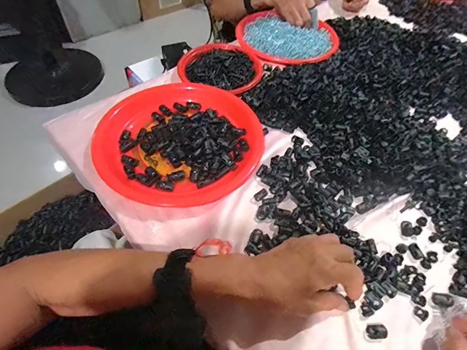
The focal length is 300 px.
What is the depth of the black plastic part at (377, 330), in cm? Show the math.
Opposite edges: (365, 331), (387, 331)
Actual span: about 2.5 cm
Apparent span = 387 - 365 = 22 px
Distance = focal length * actual span / apparent span = 300 * 2.5 / 22 = 34.1 cm
